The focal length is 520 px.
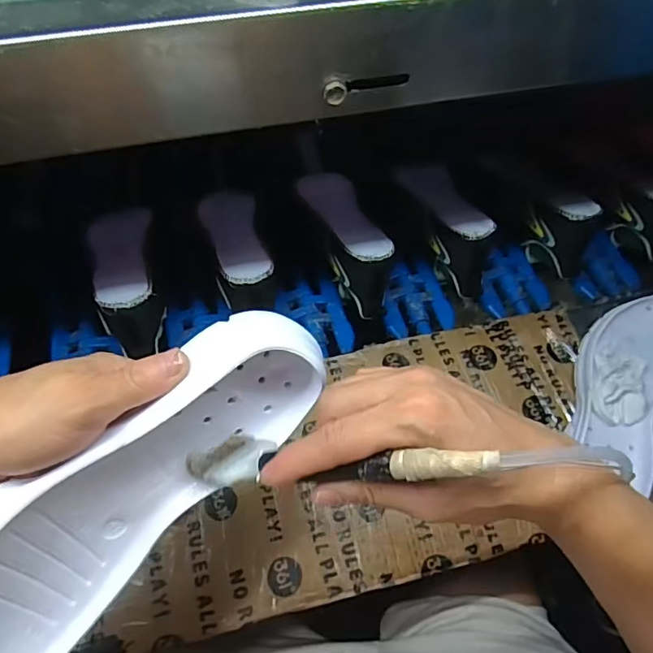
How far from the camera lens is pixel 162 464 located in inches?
12.64

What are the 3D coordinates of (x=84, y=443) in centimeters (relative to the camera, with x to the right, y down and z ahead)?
(-13.1, 6.4, 28.2)

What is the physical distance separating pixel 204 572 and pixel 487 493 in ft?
1.148

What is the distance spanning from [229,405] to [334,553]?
253 millimetres

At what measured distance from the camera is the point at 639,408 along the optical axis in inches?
22.45

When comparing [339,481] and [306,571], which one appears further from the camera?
[306,571]

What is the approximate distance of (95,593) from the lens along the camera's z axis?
0.318 metres

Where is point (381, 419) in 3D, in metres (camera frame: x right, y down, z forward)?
(0.026, 0.044, 0.247)

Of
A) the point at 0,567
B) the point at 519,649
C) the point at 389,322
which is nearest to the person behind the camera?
the point at 0,567

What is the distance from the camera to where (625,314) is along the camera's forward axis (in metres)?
0.636

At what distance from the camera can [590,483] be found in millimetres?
256

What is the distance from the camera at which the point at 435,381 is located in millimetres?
263

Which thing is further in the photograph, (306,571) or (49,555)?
(306,571)

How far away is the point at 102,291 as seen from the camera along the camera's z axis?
56.9cm

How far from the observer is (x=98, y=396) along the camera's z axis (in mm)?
277

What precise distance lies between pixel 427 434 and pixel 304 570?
0.323 m

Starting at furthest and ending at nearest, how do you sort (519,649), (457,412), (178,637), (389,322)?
1. (389,322)
2. (519,649)
3. (178,637)
4. (457,412)

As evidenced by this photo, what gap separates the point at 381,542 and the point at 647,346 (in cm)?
39.8

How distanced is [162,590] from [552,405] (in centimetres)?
45.5

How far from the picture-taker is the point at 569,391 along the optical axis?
599mm

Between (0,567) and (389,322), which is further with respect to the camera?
(389,322)

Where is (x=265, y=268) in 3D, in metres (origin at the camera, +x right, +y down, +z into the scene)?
(-0.071, -0.067, 0.601)

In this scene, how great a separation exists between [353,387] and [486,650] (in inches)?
17.13
